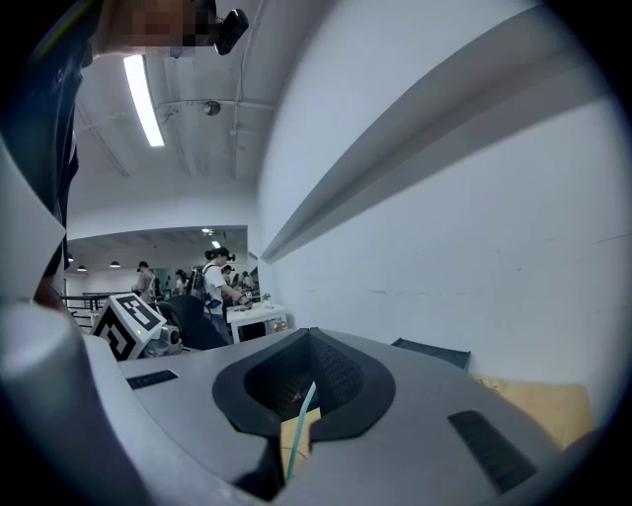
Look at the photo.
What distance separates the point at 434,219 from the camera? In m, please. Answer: The point at 434,219 sits about 0.367 meters away.
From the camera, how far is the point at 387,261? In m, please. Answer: 0.523 meters, roughly.
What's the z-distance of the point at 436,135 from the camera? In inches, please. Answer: About 12.2 inches.
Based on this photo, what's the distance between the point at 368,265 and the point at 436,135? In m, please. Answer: I get 0.527 meters.
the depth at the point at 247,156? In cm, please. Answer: It's about 200.1 centimeters away.
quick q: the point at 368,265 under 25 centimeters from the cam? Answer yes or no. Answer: No.
